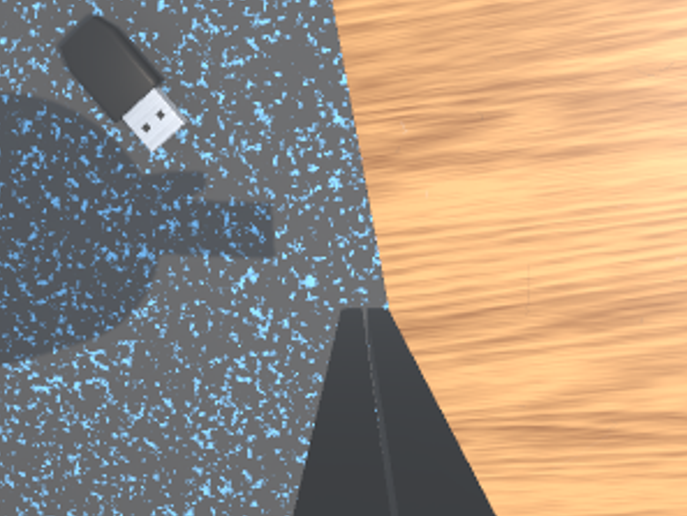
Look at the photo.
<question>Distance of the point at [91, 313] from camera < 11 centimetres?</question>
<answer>no</answer>
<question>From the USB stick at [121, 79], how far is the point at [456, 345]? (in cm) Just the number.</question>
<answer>11</answer>
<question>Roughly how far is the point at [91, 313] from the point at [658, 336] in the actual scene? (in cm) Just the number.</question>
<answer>15</answer>
